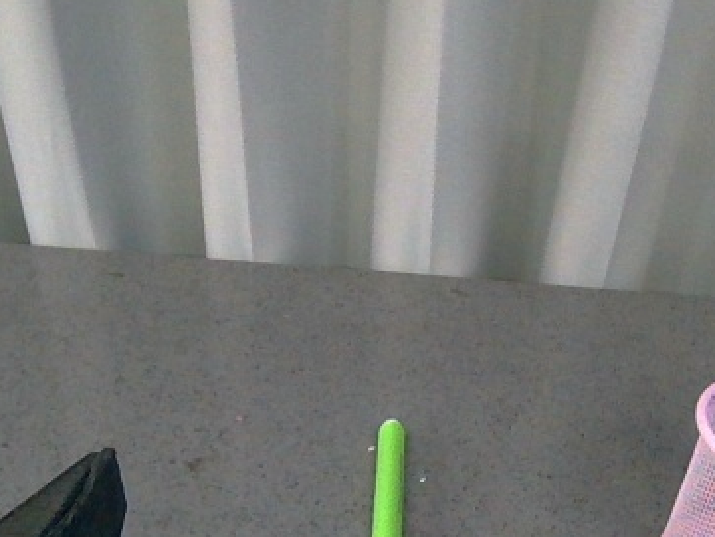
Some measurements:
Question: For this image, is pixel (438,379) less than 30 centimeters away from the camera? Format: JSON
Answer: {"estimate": false}

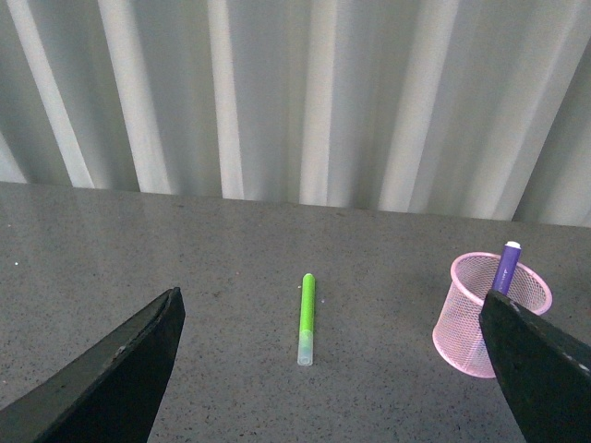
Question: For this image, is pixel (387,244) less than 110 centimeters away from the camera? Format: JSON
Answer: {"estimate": true}

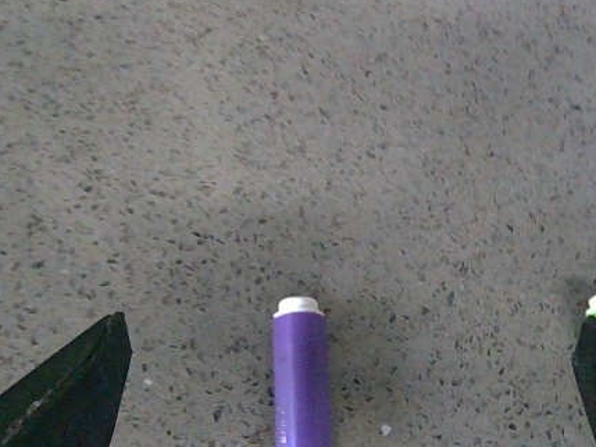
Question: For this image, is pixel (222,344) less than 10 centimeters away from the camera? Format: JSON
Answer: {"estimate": false}

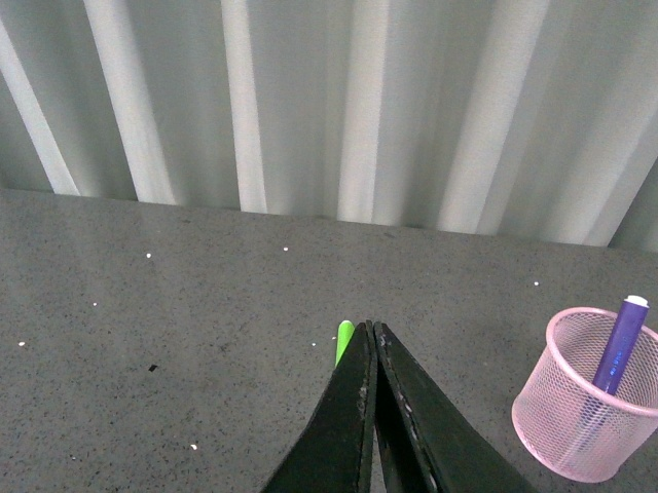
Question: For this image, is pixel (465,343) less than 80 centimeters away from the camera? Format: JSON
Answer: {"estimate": true}

